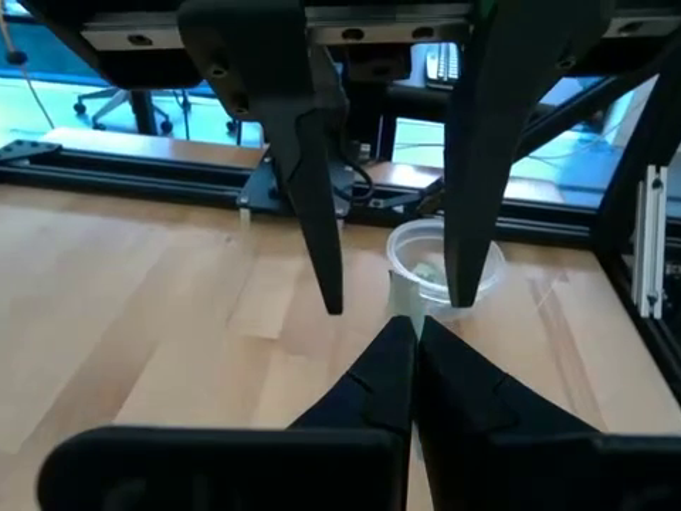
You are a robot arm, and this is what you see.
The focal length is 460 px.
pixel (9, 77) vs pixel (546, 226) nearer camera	pixel (546, 226)
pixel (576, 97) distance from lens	17 in
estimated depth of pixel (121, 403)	13 in
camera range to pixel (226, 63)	5 in
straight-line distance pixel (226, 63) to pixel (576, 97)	17 in
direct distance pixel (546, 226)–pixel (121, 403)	19 in
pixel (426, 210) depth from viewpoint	21 in
